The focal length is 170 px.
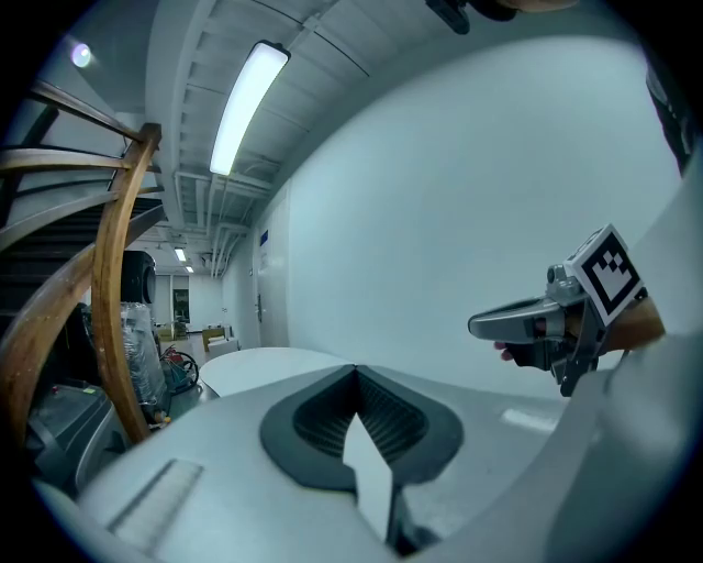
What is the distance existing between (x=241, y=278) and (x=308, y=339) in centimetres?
225.3

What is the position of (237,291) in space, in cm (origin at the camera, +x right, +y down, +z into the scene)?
(-215.2, 14.1, 270.7)

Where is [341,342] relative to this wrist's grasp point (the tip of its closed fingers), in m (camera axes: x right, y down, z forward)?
(-0.072, 0.235, 0.684)

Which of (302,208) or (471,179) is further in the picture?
(302,208)

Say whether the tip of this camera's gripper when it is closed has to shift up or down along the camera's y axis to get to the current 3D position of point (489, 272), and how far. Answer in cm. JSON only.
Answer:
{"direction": "up", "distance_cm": 8.8}

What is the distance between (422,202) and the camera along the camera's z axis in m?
0.523

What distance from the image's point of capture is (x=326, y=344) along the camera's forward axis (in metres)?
0.869

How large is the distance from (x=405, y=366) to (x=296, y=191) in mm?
1348

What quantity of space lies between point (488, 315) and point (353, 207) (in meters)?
0.728

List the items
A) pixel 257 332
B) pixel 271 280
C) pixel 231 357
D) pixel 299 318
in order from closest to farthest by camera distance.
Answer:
pixel 231 357, pixel 299 318, pixel 271 280, pixel 257 332

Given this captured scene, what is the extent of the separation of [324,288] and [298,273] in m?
0.309

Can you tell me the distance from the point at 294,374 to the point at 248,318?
77.99 inches

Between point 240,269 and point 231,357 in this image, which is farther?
point 240,269

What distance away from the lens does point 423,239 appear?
52.7cm

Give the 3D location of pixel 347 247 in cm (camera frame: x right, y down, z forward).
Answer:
(-3.0, -17.2, 77.2)

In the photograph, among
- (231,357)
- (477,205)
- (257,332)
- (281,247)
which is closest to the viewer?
(477,205)

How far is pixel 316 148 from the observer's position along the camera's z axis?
990 mm

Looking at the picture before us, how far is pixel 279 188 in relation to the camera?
1414 mm

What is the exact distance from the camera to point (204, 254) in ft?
10.061

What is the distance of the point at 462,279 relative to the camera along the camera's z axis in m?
0.443

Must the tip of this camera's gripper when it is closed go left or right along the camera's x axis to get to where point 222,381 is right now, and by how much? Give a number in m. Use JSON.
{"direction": "left", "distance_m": 0.527}

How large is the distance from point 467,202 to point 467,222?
0.212ft

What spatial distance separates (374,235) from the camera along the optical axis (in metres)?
0.669

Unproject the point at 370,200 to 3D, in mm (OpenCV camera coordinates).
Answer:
(72, -365, 677)

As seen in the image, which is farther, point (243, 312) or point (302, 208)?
point (243, 312)

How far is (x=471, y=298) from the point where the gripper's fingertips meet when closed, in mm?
460

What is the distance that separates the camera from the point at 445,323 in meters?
0.475
